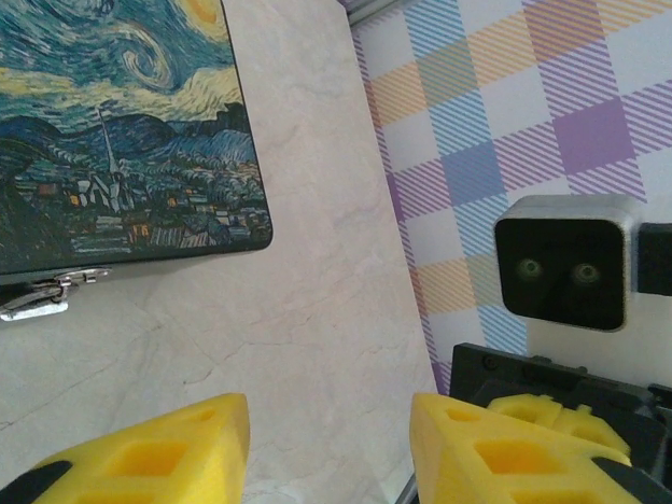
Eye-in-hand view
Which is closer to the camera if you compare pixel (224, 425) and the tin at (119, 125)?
pixel (224, 425)
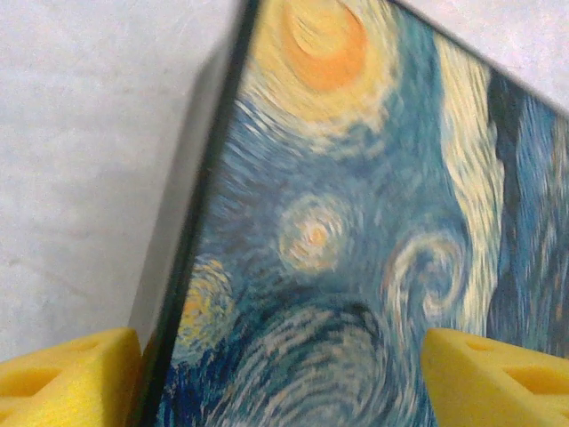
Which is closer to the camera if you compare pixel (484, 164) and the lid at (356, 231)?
lid at (356, 231)
